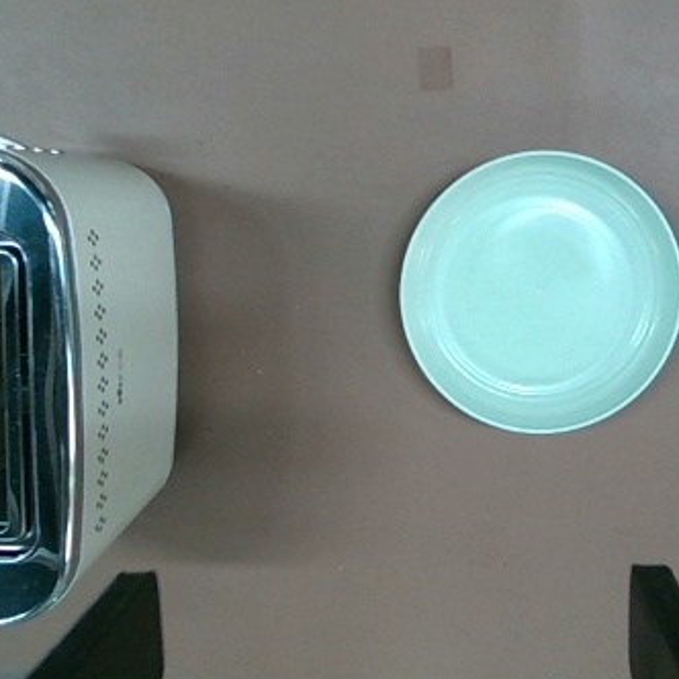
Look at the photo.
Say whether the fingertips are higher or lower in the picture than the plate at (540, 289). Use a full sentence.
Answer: The fingertips are lower in the picture.
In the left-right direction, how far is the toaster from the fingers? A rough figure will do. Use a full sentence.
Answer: The horizontal offset in the image from the tool tip to the toaster is 20cm to the left.
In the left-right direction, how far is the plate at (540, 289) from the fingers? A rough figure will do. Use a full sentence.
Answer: The horizontal offset in the image from the tool tip to the plate at (540, 289) is 7cm to the right.
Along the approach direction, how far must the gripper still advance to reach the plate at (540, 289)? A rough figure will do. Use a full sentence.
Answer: The approach depth from the fingertips to the plate at (540, 289) is about 41cm.
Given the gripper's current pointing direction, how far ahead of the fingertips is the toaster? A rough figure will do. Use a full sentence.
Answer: The toaster lies ahead of the gripper tips, along the gripper axis, by 22cm.
